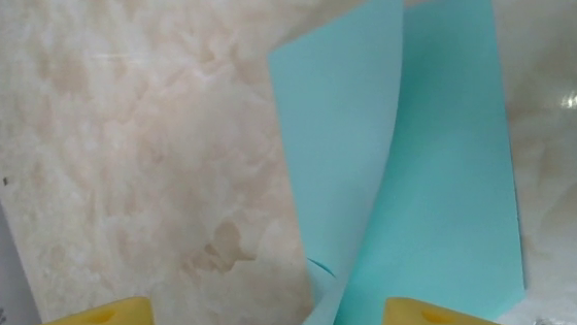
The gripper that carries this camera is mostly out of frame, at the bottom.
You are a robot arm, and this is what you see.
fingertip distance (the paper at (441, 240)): 8.5 centimetres
